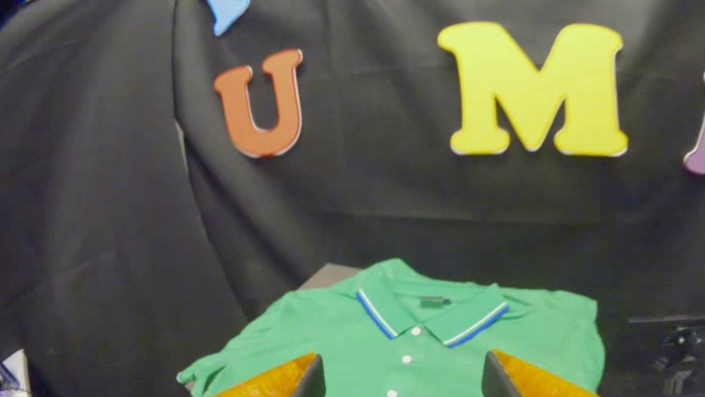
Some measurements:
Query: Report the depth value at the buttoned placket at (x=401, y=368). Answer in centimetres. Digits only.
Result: 23.8
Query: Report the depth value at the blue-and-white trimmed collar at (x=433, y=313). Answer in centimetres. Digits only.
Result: 29.9
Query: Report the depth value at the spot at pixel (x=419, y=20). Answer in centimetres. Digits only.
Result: 56.6
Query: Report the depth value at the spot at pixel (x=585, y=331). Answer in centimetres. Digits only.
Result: 22.8
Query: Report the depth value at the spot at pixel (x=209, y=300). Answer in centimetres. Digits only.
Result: 106.9
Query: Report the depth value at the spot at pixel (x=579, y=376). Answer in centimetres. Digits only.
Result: 18.1
